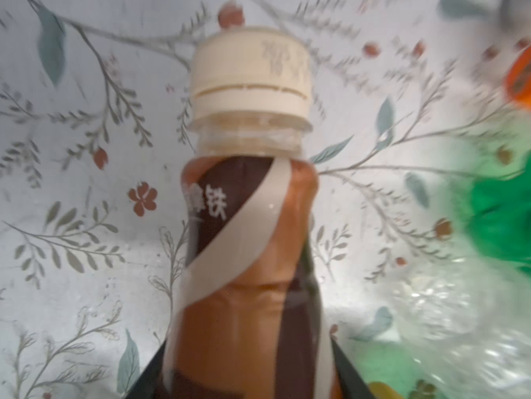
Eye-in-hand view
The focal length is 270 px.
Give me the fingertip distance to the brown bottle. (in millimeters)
approximately 41 mm
